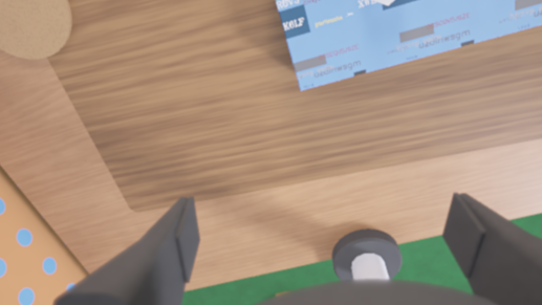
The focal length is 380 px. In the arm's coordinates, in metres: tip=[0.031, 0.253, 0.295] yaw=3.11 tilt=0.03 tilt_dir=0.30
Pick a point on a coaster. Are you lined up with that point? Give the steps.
Coaster: pixel (15, 1)
Where the gripper would land: (301, 36)
Gap right in the picture ~ -0.262 m
Gap up in the picture ~ 0.024 m
Picture right, in the arm's axes = (cos(yaw), sin(yaw)) = (cos(3.11), sin(3.11)) = (-1.000, 0.032)
Picture up, in the arm's axes = (-sin(yaw), cos(yaw)) = (-0.032, -1.000)
Move = gap right * picture right + gap up * picture up = -0.262 * (-1.000, 0.032) + 0.024 * (-0.032, -1.000) = (0.261, -0.032) m
Goal = tip + move = (0.031, 0.253) + (0.261, -0.032) = (0.292, 0.221) m
Length of the move = sqrt(0.261**2 + (-0.032)**2) = 0.263 m
Lined up (within 0.02 m)? 0.263 >= 0.02, so no
